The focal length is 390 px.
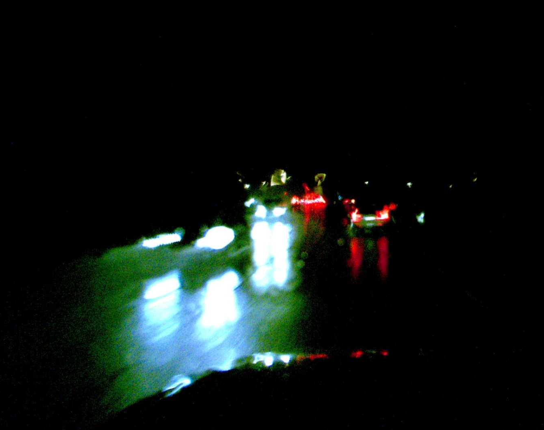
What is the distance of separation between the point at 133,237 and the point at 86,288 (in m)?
9.93

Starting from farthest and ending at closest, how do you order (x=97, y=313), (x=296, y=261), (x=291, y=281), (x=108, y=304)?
(x=296, y=261) > (x=291, y=281) > (x=108, y=304) > (x=97, y=313)

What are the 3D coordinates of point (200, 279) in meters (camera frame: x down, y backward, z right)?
(1.74, -11.69, -1.87)

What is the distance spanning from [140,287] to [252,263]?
278cm

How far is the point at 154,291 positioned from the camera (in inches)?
306

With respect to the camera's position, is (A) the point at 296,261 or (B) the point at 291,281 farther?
(A) the point at 296,261

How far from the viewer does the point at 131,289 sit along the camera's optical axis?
8143 mm

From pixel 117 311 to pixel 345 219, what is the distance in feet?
41.3

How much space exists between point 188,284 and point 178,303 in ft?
16.6

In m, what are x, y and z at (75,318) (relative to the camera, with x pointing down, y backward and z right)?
(1.43, -6.56, -2.70)

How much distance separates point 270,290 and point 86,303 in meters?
2.89

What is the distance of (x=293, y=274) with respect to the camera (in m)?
8.74

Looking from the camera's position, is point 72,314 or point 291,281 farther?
point 291,281

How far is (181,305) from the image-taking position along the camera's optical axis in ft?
21.8

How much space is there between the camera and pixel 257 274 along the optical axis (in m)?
8.93

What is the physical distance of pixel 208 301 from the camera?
270 inches

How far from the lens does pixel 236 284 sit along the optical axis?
7988mm

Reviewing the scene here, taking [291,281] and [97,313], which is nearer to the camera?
[97,313]

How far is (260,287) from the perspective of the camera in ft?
24.5

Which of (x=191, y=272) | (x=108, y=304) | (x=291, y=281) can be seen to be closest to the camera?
(x=108, y=304)

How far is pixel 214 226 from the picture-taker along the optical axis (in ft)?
39.1

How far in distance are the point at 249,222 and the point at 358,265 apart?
6.75 meters

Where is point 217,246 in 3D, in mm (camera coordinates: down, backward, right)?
(864, -11735, -1462)
